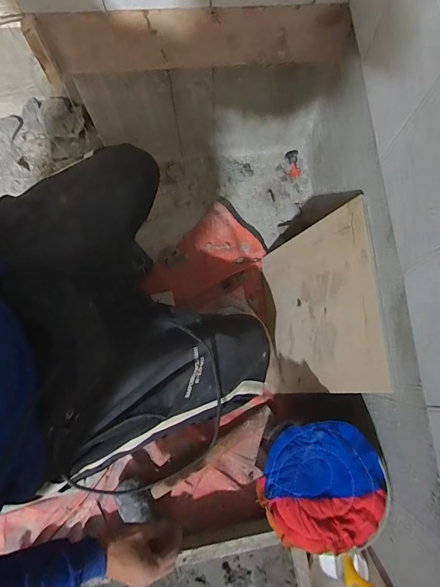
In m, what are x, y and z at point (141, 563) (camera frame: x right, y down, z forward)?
(-0.101, 0.350, 0.462)

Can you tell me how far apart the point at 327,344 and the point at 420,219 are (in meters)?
0.284

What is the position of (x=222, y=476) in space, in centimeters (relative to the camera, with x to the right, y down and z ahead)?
(0.4, 35.2, 68.6)

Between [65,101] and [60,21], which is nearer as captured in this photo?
[60,21]

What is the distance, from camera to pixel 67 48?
54.9 centimetres

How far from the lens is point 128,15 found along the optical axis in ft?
1.698

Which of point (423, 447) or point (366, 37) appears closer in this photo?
point (423, 447)

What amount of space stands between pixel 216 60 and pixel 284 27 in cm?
12.0

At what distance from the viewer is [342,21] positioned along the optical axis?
0.542 metres

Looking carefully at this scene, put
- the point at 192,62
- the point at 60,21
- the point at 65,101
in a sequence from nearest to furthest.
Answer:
the point at 60,21
the point at 192,62
the point at 65,101

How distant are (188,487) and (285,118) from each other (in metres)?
0.780

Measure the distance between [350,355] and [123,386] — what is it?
348mm

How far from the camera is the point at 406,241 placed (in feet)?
1.321

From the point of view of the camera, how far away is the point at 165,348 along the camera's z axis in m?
0.544

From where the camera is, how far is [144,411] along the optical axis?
0.490m

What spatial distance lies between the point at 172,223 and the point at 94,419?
0.498 m

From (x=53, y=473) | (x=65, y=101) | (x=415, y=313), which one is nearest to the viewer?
(x=415, y=313)

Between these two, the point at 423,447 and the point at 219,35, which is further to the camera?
the point at 219,35

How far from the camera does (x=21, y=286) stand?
50.2 cm

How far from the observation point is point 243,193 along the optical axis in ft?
2.810

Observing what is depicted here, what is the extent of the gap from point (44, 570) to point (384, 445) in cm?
48.3

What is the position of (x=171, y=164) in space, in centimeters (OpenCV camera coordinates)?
(-11.8, -31.0, 86.0)

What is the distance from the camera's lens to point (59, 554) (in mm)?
443
